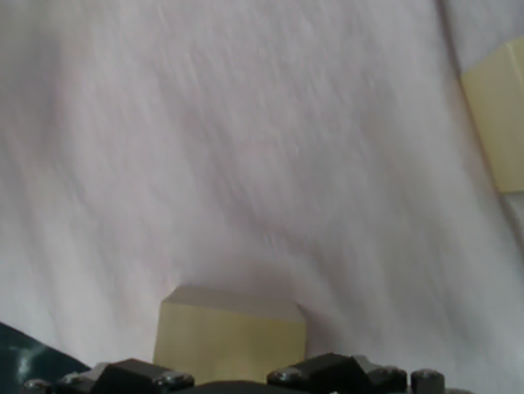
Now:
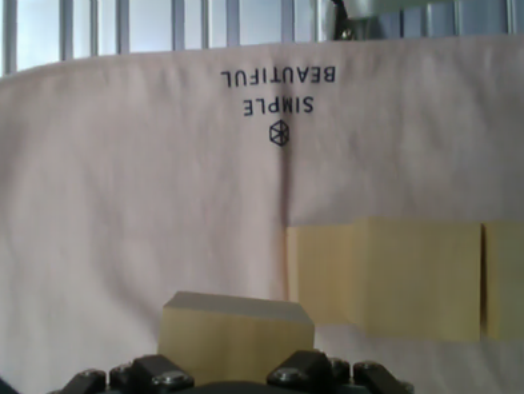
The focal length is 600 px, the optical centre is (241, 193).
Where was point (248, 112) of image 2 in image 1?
out of view
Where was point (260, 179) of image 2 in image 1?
[406, 20]
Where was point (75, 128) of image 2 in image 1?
[128, 20]
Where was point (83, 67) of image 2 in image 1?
out of view
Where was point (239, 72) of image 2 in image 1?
out of view
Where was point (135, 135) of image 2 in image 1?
[212, 7]
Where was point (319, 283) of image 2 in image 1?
out of view
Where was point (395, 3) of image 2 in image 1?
out of view
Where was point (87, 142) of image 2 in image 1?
[149, 35]
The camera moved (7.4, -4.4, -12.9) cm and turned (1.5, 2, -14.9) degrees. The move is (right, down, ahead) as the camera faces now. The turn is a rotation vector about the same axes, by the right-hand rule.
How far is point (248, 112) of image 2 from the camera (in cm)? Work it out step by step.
Match in image 1: out of view, so can't triangulate
Depth by eye: about 43.1 cm
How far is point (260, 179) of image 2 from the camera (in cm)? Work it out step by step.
Match in image 1: (406, 20)
Lens distortion: small
Corrected for the turn = (406, 20) rotated by (-1.5, -2, 14.9) degrees = (419, 83)
Shift in x = 419 - 260 = 159 px
Pixels from centre = 419 - 241 = 178 px
Depth = (focal length * move right - pixels from centre * move ahead) / shift = (600 * 7.4 - 178 * (-12.9)) / 159 = (4440 - (-2296.2)) / 159 = 6736.2 / 159 = 42.4 cm
